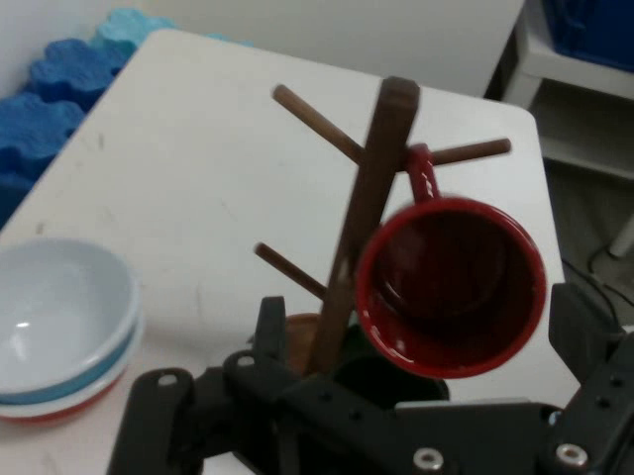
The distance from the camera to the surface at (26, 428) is 17.7 inches.
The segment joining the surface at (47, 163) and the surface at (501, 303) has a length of 22.8 inches.
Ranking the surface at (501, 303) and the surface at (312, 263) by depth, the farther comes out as the surface at (312, 263).
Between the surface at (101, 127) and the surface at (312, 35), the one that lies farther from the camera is the surface at (312, 35).
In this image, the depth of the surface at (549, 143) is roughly 53.6 inches.
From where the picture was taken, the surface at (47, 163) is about 28.4 inches away.
